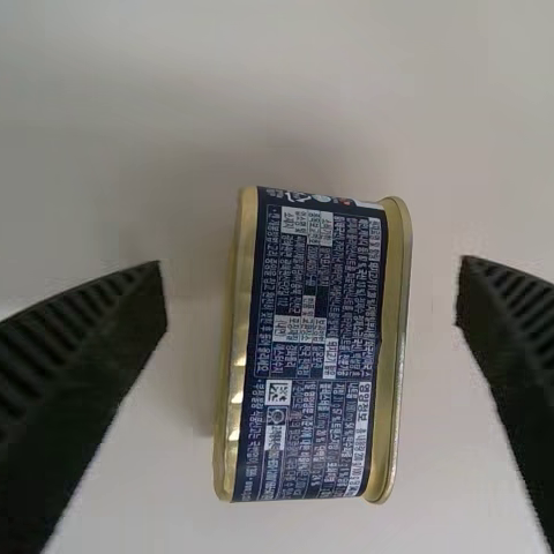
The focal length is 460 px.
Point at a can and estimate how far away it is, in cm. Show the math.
Location: (312, 346)
Endpoints: (300, 499), (324, 196)
Apparent span = √((324 − 300)² + (499 − 196)²) = 304 px
Physical span ≈ 8.8 cm
Depth = focal length × physical span / apparent span = 460 × 8.8 / 304 = 13.3 cm
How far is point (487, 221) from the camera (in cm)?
21.5
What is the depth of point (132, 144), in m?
0.159
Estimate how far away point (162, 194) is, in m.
0.163
